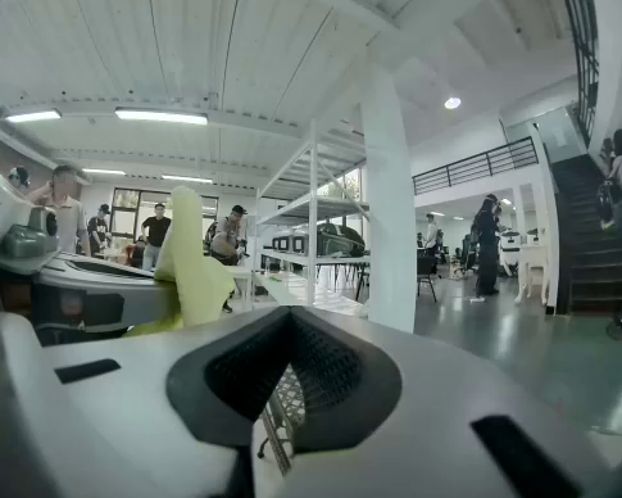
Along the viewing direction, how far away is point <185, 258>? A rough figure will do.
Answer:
13 cm
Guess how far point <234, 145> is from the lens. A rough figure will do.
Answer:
319 cm
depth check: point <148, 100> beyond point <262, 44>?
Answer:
yes
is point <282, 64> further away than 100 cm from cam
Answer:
yes
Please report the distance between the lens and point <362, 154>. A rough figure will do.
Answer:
150 cm
